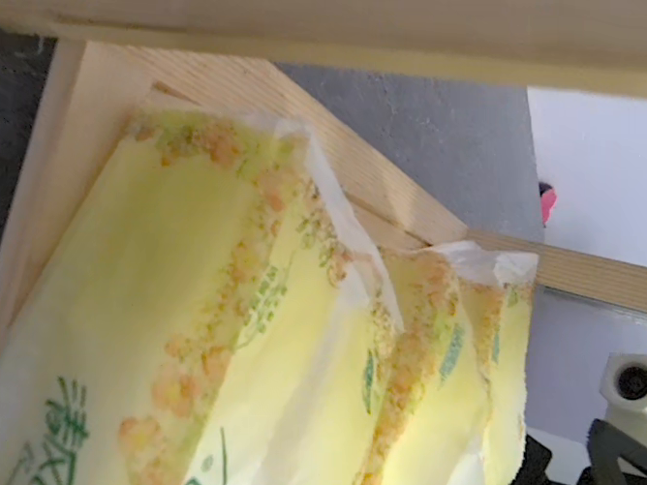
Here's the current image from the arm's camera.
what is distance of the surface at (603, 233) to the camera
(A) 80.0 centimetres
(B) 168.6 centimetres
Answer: A
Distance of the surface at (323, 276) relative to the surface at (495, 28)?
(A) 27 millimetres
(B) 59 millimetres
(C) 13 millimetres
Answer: B
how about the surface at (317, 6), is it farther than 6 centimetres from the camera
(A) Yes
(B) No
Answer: A
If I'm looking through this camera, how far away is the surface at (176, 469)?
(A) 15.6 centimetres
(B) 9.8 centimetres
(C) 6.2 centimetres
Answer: B
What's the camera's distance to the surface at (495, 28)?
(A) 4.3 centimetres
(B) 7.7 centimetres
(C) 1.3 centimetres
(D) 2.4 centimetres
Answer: B
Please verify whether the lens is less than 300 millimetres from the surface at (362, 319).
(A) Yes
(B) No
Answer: A
